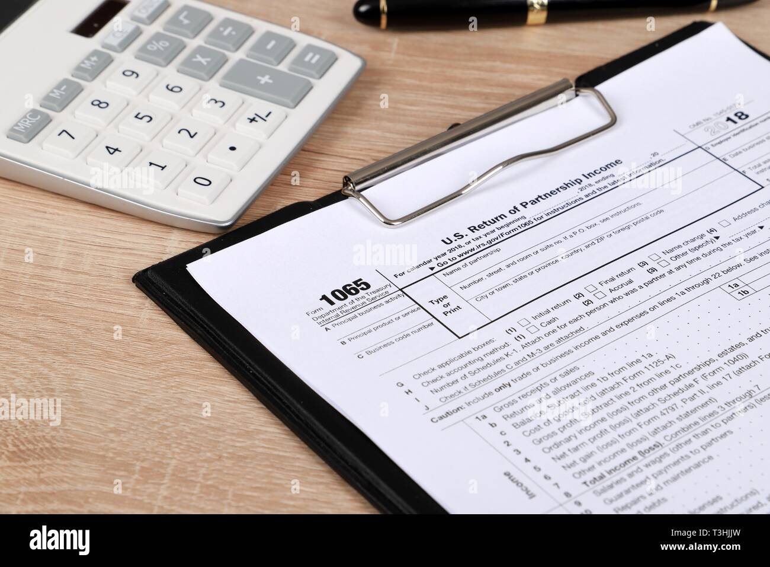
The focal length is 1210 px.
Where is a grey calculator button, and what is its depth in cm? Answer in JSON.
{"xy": [266, 83], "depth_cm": 52.9}
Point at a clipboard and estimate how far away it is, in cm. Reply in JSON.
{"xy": [280, 378], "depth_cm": 42.9}
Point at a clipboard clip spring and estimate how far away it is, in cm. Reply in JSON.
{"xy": [467, 136], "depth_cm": 51.2}
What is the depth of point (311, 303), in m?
0.452
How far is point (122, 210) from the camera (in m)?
0.492
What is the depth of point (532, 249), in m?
0.471
